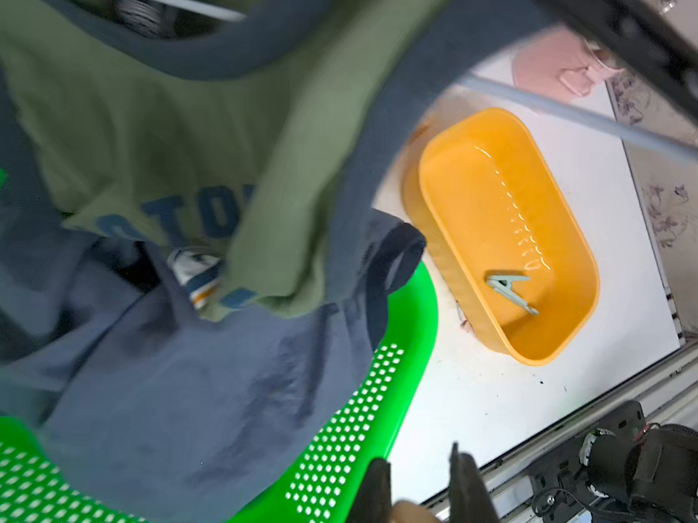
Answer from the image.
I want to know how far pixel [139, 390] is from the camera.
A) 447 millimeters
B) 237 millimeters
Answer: B
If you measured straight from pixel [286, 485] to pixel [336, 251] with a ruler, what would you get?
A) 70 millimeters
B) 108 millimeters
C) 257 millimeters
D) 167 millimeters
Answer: C
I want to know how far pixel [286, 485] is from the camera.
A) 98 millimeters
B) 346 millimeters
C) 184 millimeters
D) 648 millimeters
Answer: B
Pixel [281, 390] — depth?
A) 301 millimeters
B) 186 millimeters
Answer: A
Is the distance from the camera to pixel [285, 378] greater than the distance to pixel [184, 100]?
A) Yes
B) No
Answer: A
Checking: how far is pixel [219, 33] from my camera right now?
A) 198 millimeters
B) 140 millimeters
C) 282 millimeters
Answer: B
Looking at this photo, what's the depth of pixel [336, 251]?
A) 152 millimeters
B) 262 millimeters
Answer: A
